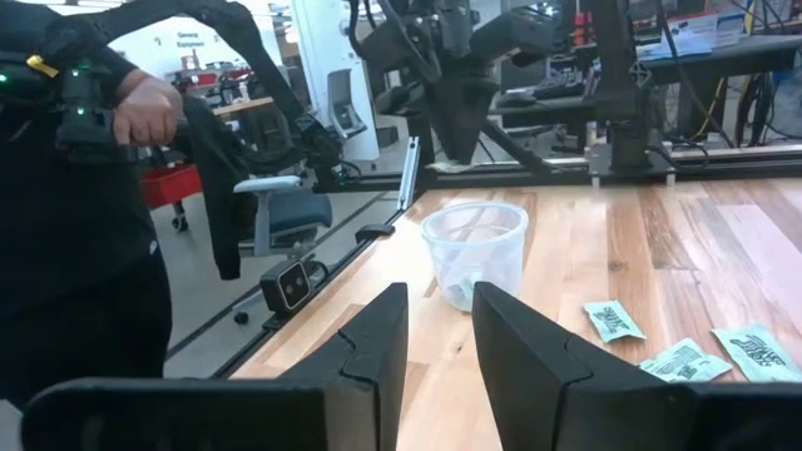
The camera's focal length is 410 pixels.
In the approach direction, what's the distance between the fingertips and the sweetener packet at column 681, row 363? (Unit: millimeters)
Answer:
The approach depth from the fingertips to the sweetener packet at column 681, row 363 is about 142 mm.
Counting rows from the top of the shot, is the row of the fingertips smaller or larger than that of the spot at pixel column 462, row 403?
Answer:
The row number is smaller for the fingertips.
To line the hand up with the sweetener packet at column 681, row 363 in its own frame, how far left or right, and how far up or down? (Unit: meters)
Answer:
To center the sweetener packet at column 681, row 363 on the tool axis, the gripper moves 0.191 m right and 0.139 m down.
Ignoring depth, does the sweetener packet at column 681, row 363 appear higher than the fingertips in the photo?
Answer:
No.
